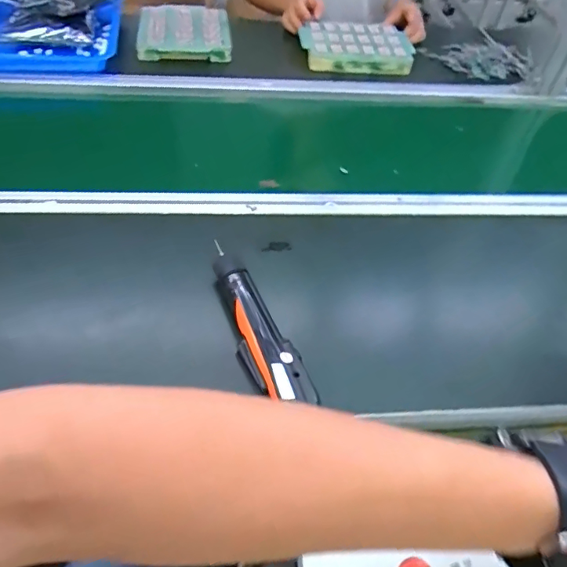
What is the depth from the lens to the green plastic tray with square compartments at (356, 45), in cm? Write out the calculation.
Opposite edges: (301, 47), (415, 51)
Actual size across the line of sight ≈ 23.7 cm
Size in pixels = sqrt((415 - 301)^2 + (51 - 47)^2) = 114 px
Focal length ≈ 490 px
Distance = focal length * actual size / size in pixels = 490 * 23.7 / 114 = 101.9 cm
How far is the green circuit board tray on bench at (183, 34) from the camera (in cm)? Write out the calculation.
Opposite edges: (137, 33), (231, 35)
Actual size across the line of sight ≈ 19.7 cm
Size in pixels = sqrt((231 - 137)^2 + (35 - 33)^2) = 94 px
Distance = focal length * actual size / size in pixels = 490 * 19.7 / 94 = 102.7 cm
